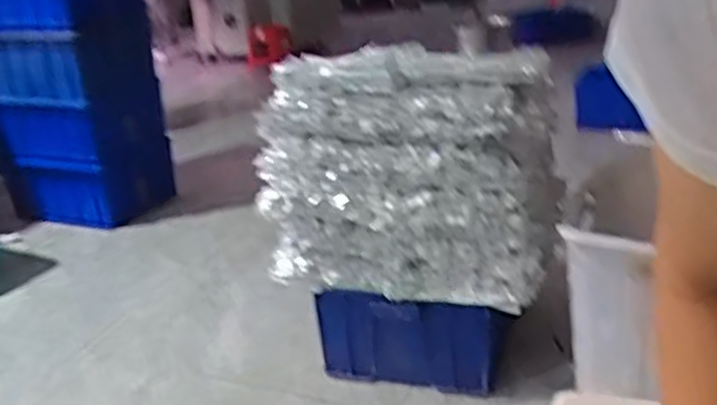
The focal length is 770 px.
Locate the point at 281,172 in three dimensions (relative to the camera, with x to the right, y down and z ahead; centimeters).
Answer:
(-15.8, -6.1, 158.2)

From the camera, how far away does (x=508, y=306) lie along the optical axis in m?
1.525

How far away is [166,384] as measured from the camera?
69.33 inches

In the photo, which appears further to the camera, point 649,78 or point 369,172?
point 369,172

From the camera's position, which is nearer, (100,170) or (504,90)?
(504,90)

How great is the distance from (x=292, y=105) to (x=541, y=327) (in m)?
0.761

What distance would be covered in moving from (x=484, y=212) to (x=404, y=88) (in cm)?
29.0

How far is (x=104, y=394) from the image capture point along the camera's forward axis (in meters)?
1.717

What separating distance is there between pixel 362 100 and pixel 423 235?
0.292m

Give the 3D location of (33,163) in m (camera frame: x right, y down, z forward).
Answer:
(-1.135, -0.137, 2.683)

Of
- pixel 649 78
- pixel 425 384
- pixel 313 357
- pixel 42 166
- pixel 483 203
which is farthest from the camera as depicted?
pixel 42 166

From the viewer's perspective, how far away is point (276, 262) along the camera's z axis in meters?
1.656

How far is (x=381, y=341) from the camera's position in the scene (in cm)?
163.2

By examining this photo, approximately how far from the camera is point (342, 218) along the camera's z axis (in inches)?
61.00

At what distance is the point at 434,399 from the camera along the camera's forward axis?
1.618m

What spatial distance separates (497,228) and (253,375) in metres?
0.690

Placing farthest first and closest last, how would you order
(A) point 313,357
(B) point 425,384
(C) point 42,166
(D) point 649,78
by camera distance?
(C) point 42,166 → (A) point 313,357 → (B) point 425,384 → (D) point 649,78

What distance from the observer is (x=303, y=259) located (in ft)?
5.305

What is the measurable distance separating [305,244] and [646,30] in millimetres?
1348

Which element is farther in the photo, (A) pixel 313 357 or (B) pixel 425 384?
(A) pixel 313 357

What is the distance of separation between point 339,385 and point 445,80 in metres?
0.704

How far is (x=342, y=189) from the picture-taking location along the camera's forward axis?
152.1 cm

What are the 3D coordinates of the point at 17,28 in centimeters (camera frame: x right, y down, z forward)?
(-106.0, -53.9, 238.3)
